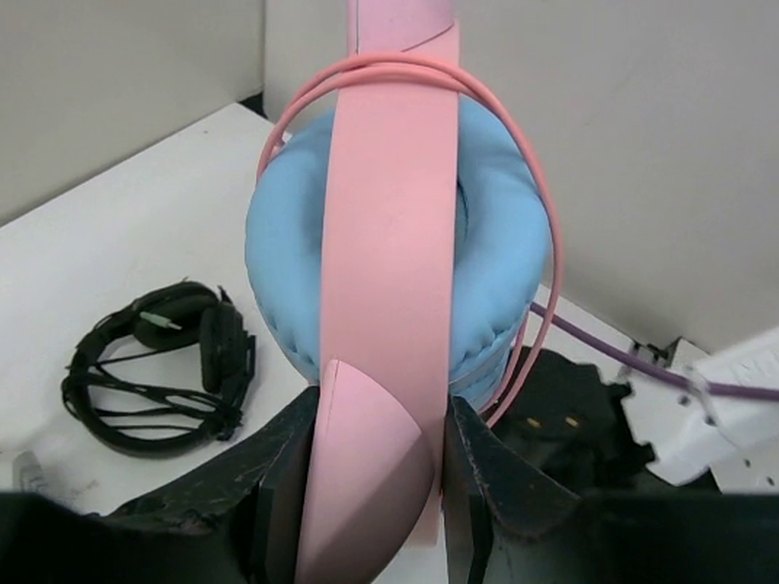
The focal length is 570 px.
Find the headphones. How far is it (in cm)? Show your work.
Position in the image: (176, 316)
Edge pixels: (137, 298), (183, 450)
Apparent size = √((183 - 137)² + (450 - 298)²) = 159 px
True size ≈ 15.8 cm
Distance = focal length · true size / apparent size = 570 · 15.8 / 159 = 56.6 cm
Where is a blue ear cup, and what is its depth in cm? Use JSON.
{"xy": [503, 233], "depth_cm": 14.3}
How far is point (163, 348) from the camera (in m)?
0.600
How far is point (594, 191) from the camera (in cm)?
72.5
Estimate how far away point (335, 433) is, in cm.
11.9
